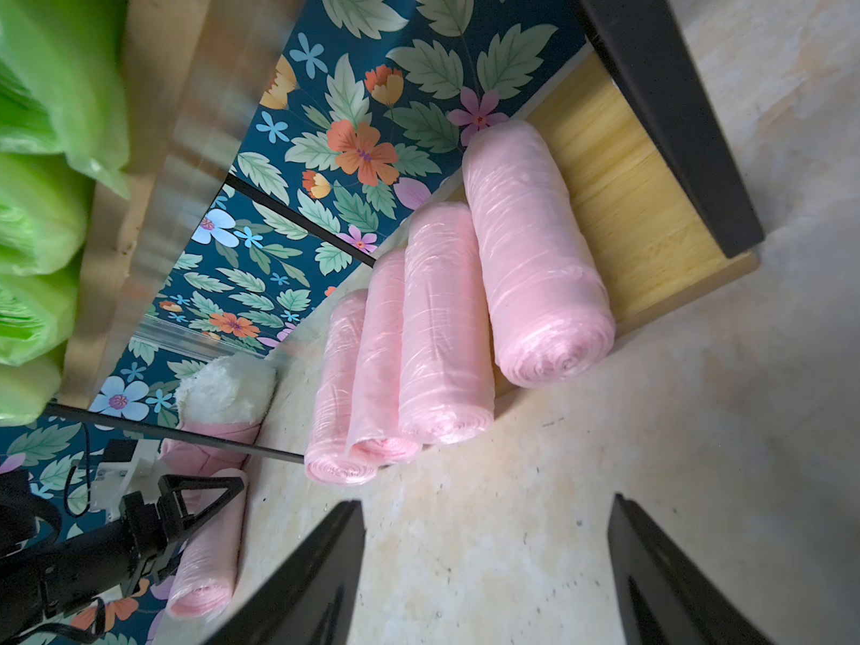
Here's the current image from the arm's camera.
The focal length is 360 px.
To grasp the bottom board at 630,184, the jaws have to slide right.
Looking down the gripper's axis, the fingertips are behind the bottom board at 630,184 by 13.0 cm.
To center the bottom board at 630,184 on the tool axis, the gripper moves 7.7 cm to the right and 6.1 cm up.
